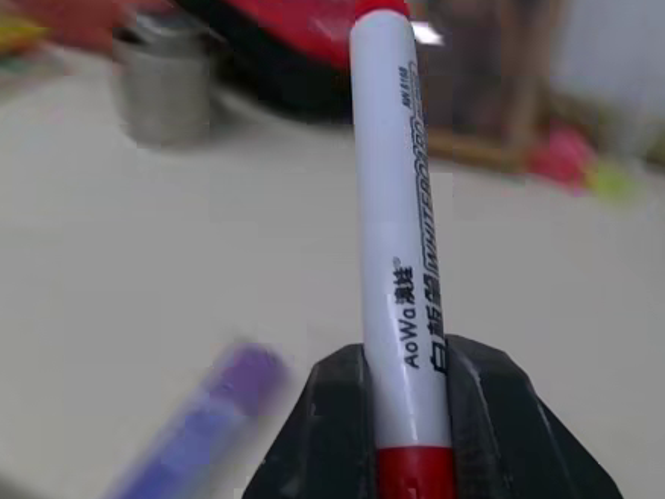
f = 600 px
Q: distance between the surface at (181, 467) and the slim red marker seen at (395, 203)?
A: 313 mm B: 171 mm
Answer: B
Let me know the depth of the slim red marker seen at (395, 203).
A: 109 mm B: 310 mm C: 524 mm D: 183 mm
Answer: A
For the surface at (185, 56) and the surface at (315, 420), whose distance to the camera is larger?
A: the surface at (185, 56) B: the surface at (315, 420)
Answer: A
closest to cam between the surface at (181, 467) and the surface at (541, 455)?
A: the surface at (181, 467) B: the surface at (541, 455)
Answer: B
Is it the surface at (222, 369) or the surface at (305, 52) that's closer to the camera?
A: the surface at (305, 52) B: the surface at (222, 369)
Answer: B
